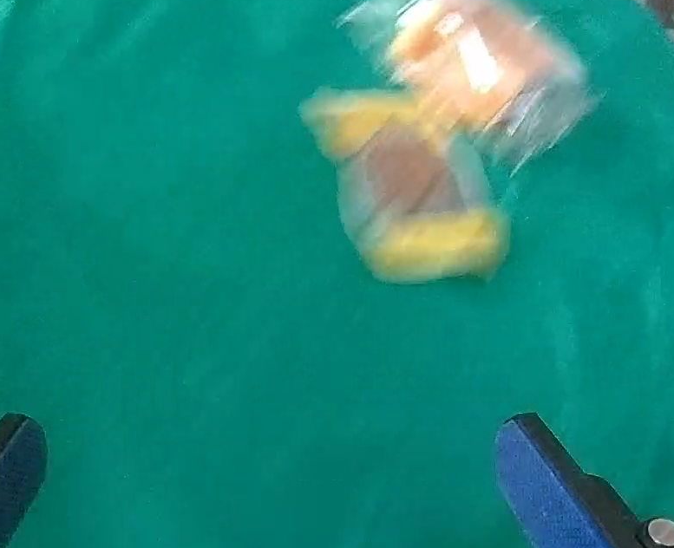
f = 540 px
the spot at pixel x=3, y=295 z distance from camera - 6.0in
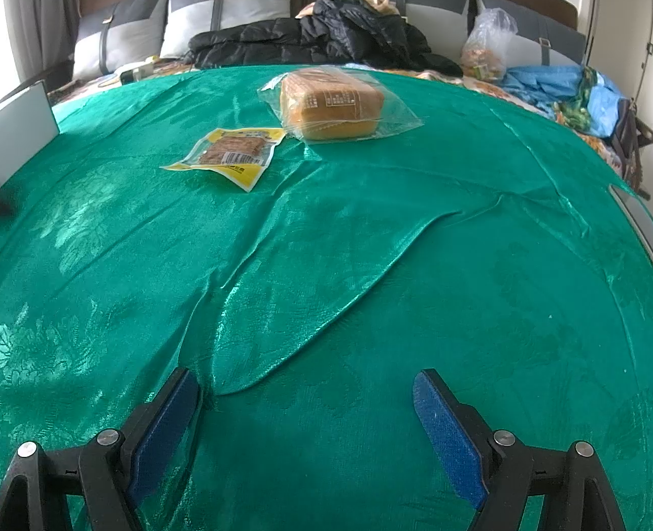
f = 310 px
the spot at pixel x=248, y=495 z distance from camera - 3.4in
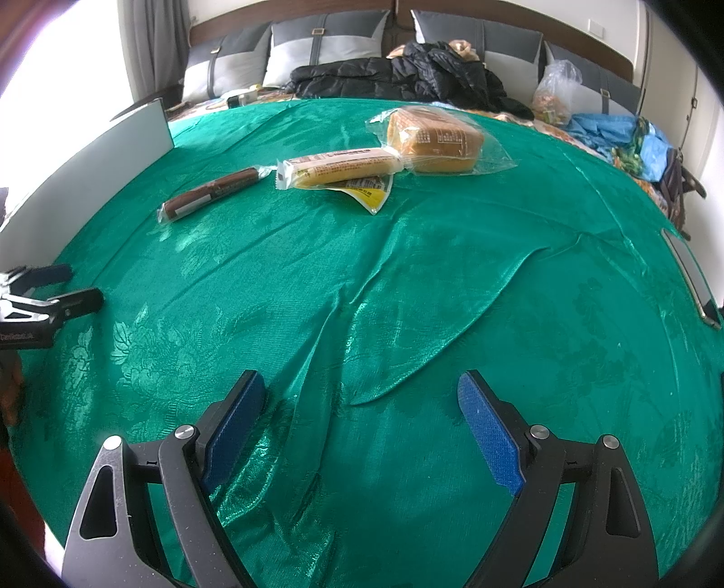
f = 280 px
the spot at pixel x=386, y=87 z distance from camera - 28.3in
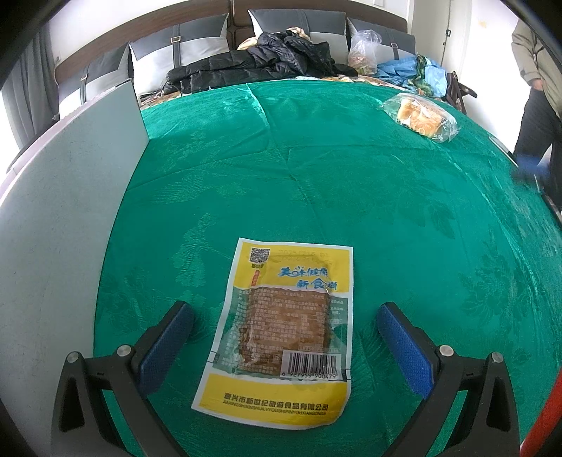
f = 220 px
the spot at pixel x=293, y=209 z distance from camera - 6.1in
